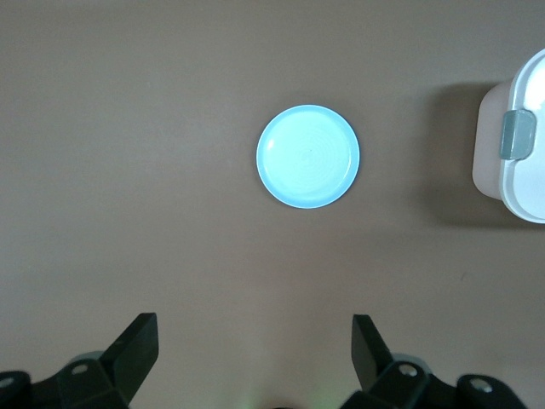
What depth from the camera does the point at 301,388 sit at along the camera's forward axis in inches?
26.96

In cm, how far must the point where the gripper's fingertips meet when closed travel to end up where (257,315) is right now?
52.8

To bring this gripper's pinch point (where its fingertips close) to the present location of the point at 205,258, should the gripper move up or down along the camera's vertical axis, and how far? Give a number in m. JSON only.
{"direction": "down", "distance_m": 0.038}

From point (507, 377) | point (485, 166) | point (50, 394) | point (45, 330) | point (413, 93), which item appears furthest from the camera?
point (45, 330)

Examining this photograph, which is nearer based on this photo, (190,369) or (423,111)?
(423,111)

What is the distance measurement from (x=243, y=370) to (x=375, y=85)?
0.618m

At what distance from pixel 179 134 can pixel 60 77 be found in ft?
0.833

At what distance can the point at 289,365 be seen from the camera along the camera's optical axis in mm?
679

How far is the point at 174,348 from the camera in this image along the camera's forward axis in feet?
2.272

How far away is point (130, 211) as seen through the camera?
0.654m

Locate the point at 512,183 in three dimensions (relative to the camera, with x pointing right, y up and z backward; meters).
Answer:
(0.325, 0.034, -0.448)

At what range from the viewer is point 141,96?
0.619m

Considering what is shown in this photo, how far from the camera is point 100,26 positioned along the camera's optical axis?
60.6cm

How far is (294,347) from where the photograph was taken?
0.672m

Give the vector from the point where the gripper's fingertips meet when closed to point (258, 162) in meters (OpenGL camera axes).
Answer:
(-0.020, 0.146, -0.442)

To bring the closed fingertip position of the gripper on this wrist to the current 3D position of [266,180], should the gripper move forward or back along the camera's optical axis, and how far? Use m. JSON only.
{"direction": "forward", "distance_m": 0.449}

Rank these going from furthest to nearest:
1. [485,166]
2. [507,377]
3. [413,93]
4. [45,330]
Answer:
[45,330] → [507,377] → [413,93] → [485,166]

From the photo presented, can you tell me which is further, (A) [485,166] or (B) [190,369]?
(B) [190,369]

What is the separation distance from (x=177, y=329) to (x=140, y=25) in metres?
0.596

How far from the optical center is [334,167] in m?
0.605

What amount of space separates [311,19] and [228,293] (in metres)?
0.536

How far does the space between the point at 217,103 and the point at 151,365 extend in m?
0.540

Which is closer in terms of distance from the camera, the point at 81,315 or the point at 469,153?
the point at 469,153

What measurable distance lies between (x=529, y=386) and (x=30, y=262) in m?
1.044

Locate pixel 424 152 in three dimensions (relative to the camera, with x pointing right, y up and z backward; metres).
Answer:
(0.272, 0.102, -0.598)

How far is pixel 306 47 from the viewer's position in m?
0.586

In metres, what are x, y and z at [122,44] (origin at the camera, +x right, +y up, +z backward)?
(-0.284, 0.304, -0.608)
